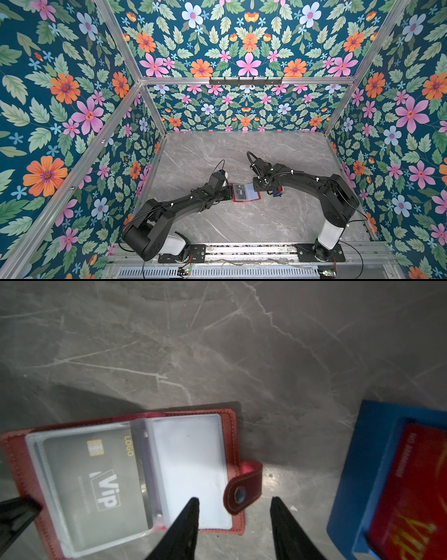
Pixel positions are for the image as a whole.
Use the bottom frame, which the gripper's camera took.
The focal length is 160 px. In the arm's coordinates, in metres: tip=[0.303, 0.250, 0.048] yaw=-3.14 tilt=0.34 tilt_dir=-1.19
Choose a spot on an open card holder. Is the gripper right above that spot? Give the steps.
Open card holder: pixel (188, 469)
Spot straight below the gripper: (231, 506)
Gap right in the picture ≈ -0.040 m
Gap up in the picture ≈ 0.004 m
Picture right, in the arm's axes = (cos(yaw), sin(yaw)) = (cos(-3.14), sin(-3.14)) = (-1.000, -0.002)
Picture up, in the arm's axes = (-sin(yaw), cos(yaw)) = (0.002, -1.000)
Move = gap right × picture right + gap up × picture up = -0.040 × (-1.000, -0.002) + 0.004 × (0.002, -1.000) = (0.040, -0.004) m
Goal = tip + move = (0.303, 0.250) + (0.040, -0.004) = (0.343, 0.246) m
Distance to move = √(0.040² + (-0.004)²) = 0.040 m
Lined up (within 0.02 m)? 0.040 ≥ 0.02, so no
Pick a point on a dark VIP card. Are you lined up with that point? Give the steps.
Dark VIP card: pixel (96, 481)
Spot straight below the gripper: (231, 506)
Gap right in the picture ≈ -0.098 m
Gap up in the picture ≈ 0.005 m
Picture right, in the arm's axes = (cos(yaw), sin(yaw)) = (cos(-3.14), sin(-3.14)) = (-1.000, -0.002)
Picture up, in the arm's axes = (-sin(yaw), cos(yaw)) = (0.002, -1.000)
Move = gap right × picture right + gap up × picture up = -0.098 × (-1.000, -0.002) + 0.005 × (0.002, -1.000) = (0.098, -0.005) m
Goal = tip + move = (0.303, 0.250) + (0.098, -0.005) = (0.401, 0.245) m
Distance to move = √(0.098² + (-0.005)²) = 0.098 m
Lined up (within 0.02 m)? 0.098 ≥ 0.02, so no
